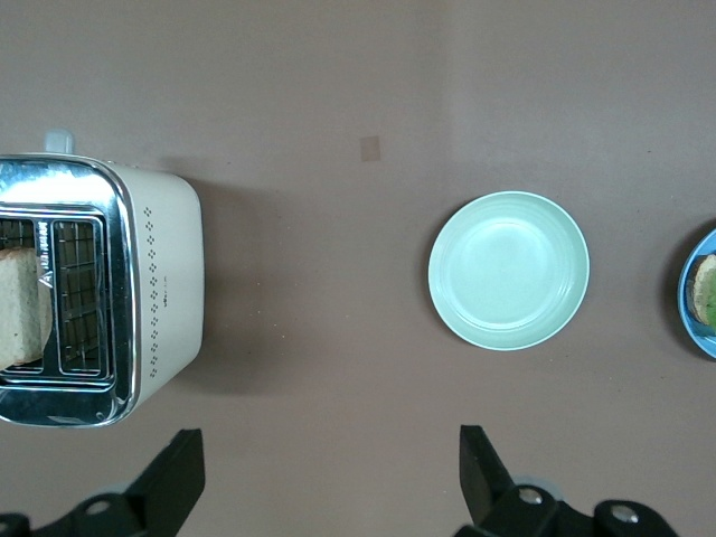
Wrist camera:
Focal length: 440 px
The approach-axis offset between the TCP and the toaster at x=157, y=280 is 0.257 metres.
Laterally, the green plate at x=510, y=269 lies away from the gripper tips by 0.199 metres right.
The alignment correction needed for the toaster at x=157, y=280 in the gripper's own frame is 0.188 metres left and 0.033 metres up.
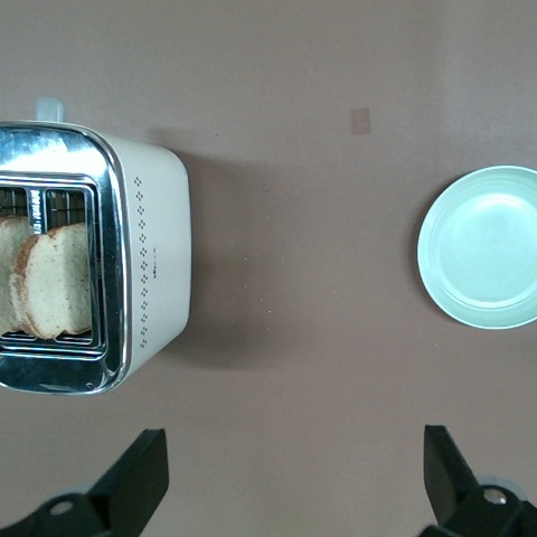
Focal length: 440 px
The approach-axis offset between the TCP and the green plate at x=502, y=245 is 0.379 metres.
Laterally, the green plate at x=502, y=245 lies away from the gripper tips by 0.229 metres right.
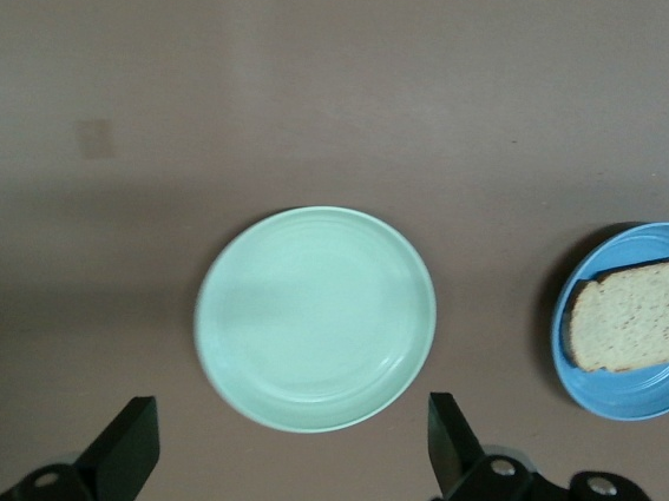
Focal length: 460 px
The approach-axis offset between the TCP and the blue plate at x=628, y=393 is 0.281 metres.
Laterally, the blue plate at x=628, y=393 lies away from the gripper tips by 0.315 metres right.
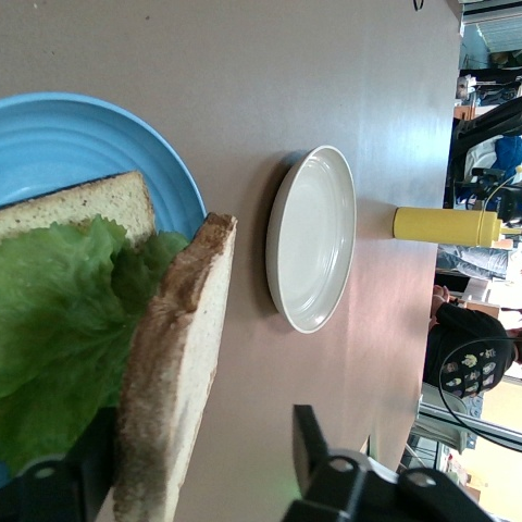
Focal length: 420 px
Laterally, the leaning top slice at x=169, y=381 lies away from the gripper tips by 0.009 metres left.
